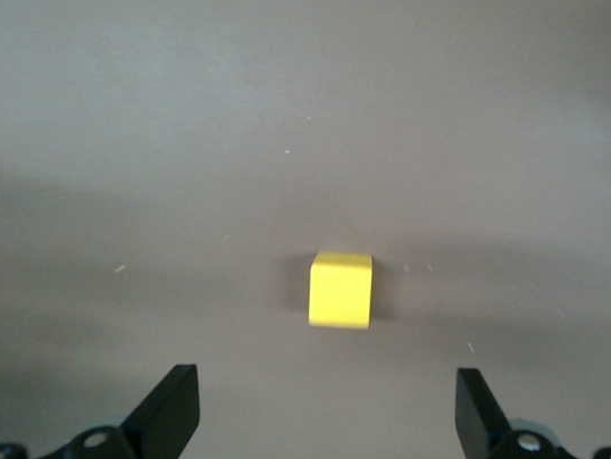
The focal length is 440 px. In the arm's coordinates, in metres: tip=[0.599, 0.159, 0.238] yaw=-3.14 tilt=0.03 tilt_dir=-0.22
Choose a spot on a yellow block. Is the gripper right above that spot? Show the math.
Yellow block: pixel (341, 276)
Going straight down, the gripper lands at: (351, 267)
Gap right in the image ~ -0.008 m
Gap up in the image ~ -0.008 m
Image right, in the arm's axes = (cos(yaw), sin(yaw)) = (cos(-3.14), sin(-3.14)) = (-1.000, -0.002)
Image up, in the arm's axes = (-sin(yaw), cos(yaw)) = (0.002, -1.000)
Move = gap right * image right + gap up * image up = -0.008 * (-1.000, -0.002) + (-0.008) * (0.002, -1.000) = (0.008, 0.008) m
Target = tip + move = (0.599, 0.159) + (0.008, 0.008) = (0.607, 0.167) m
Length of the move = sqrt(0.008**2 + 0.008**2) = 0.011 m
Lined up (within 0.02 m)? 0.011 < 0.02, so yes
